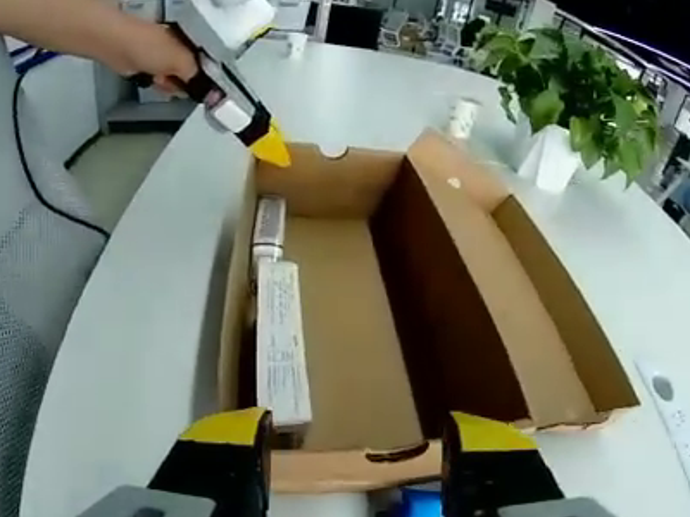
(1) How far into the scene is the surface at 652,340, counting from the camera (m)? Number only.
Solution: 0.340
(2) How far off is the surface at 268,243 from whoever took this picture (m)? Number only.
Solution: 0.312
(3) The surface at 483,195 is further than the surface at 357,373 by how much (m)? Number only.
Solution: 0.150
